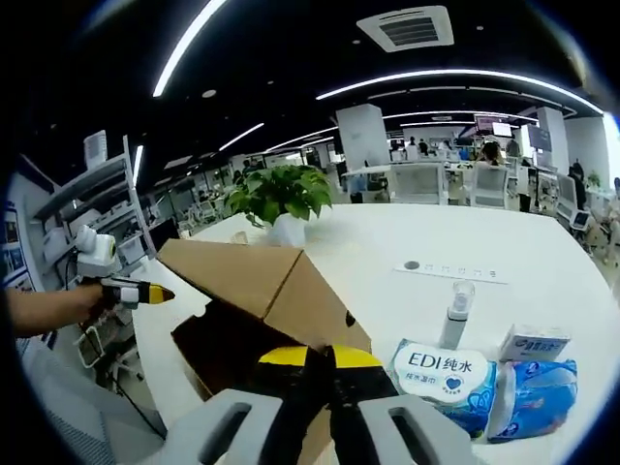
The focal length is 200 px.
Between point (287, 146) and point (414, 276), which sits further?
point (287, 146)

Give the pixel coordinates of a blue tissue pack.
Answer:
[538,387]

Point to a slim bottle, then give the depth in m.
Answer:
[455,310], 0.198 m

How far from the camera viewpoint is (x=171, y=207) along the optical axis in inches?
194.77

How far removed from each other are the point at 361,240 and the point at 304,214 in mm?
209

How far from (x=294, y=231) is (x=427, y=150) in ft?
19.887

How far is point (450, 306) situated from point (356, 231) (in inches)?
22.42

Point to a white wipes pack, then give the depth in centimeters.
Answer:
[446, 373], 15.2 centimeters

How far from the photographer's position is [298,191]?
664mm

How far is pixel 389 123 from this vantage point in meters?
5.390

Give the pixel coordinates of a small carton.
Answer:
(535, 341)

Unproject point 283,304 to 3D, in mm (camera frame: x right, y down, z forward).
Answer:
(-17, 26, 91)

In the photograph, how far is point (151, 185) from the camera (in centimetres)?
446.3

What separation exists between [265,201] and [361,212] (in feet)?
1.690

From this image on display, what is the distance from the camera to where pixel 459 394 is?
0.122 meters

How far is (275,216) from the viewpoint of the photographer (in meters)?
0.590

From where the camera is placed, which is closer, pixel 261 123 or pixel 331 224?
pixel 331 224

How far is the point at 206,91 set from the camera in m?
2.076

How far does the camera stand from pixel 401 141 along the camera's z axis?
18.125 ft

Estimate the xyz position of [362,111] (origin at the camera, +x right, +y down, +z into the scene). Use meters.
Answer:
(1.182, -3.766, 4.634)

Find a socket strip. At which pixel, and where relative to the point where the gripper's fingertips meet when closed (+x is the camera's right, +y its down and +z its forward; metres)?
(455,273), offset (0.300, 0.002, 0.265)

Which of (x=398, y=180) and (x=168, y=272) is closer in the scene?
(x=168, y=272)
